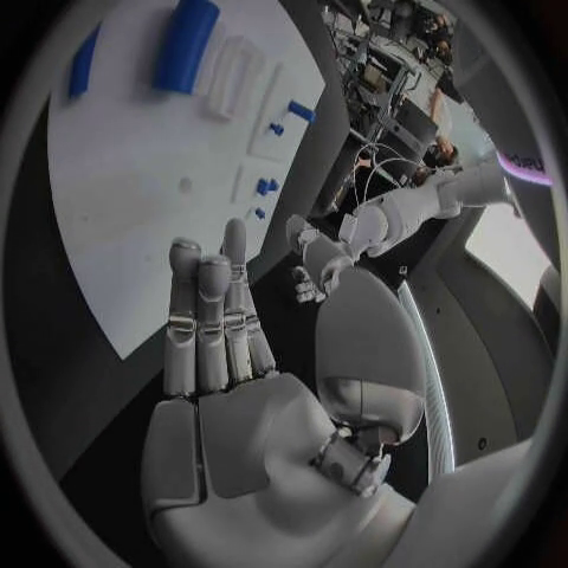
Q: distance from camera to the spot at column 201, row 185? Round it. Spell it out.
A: Seventeen centimetres
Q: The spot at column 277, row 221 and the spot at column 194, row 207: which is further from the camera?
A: The spot at column 277, row 221
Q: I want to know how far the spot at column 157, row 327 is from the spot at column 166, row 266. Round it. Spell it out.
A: Ten centimetres
